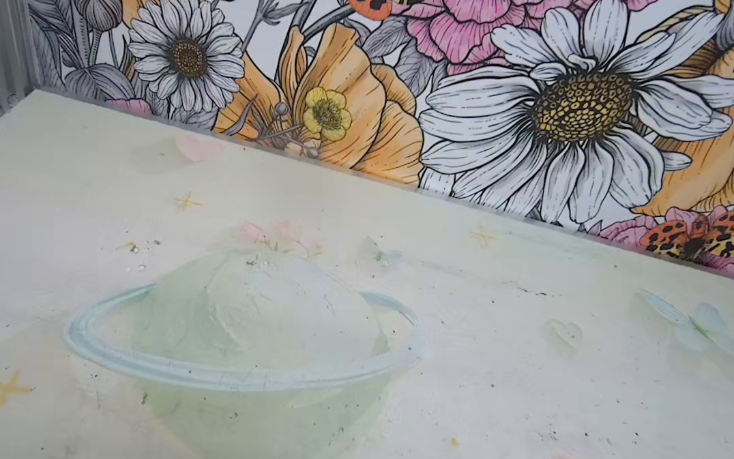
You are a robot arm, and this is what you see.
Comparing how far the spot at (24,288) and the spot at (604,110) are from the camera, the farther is the spot at (604,110).
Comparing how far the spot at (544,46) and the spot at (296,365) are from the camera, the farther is the spot at (544,46).
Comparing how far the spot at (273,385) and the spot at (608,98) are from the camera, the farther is the spot at (608,98).
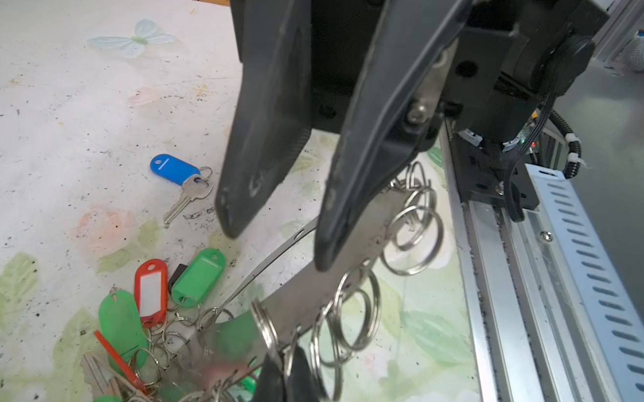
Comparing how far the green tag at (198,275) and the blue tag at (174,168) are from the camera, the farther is the blue tag.
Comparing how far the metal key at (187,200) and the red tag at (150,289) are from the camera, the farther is the metal key.
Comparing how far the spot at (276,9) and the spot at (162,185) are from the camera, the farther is the spot at (162,185).
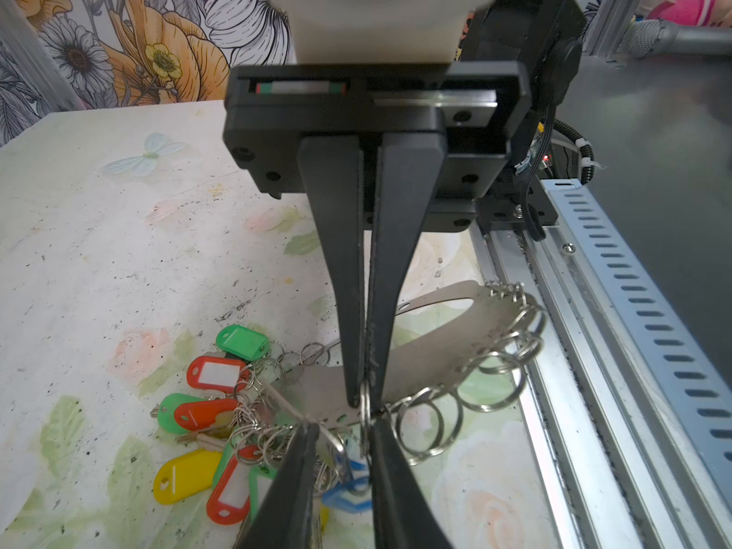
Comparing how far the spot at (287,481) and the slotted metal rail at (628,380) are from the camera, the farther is the slotted metal rail at (628,380).
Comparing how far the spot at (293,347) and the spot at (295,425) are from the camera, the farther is the spot at (293,347).
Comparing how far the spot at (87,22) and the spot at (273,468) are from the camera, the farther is the spot at (87,22).
